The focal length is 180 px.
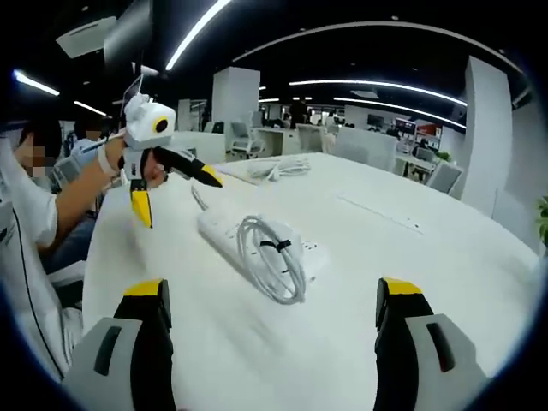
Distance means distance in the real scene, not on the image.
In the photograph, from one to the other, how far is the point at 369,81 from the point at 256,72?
2987mm

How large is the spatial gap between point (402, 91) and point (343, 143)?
424.2cm

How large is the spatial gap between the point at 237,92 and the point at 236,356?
4842 mm

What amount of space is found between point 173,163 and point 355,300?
33.3 centimetres

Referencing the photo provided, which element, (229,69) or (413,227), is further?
(229,69)

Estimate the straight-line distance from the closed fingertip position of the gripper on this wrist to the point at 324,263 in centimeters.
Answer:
12.6

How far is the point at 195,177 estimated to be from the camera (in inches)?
10.92

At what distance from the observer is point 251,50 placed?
3.047 meters

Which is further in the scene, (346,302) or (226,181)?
(226,181)

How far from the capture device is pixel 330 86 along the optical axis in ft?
13.510

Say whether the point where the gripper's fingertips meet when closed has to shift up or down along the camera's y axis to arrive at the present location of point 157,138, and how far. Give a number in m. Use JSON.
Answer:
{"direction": "up", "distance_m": 0.155}

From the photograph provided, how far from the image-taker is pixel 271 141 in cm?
347.7

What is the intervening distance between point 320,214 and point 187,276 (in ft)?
0.903

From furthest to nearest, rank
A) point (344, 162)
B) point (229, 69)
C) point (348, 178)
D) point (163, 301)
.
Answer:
point (229, 69) > point (344, 162) > point (348, 178) > point (163, 301)

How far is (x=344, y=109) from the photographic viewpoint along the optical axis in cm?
433.6

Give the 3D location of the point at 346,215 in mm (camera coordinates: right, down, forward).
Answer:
(156, 23, 366)

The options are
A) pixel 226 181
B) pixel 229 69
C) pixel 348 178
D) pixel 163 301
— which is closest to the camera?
pixel 163 301

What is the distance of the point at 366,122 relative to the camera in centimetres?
415.1

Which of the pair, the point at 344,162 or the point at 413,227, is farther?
the point at 344,162

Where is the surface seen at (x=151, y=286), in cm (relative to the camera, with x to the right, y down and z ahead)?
(-7.5, 5.0, 8.4)

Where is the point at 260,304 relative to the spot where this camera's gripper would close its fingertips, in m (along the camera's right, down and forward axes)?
(-0.025, 0.053, 0.047)

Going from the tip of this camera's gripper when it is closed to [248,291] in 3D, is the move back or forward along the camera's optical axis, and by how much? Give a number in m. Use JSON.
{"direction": "forward", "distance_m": 0.062}

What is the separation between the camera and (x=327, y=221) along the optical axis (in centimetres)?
34.0

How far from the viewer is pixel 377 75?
3.048 metres

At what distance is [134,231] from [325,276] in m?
0.336

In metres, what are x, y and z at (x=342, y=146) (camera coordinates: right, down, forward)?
(0.490, -0.411, 1.171)

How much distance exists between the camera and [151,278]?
0.182m
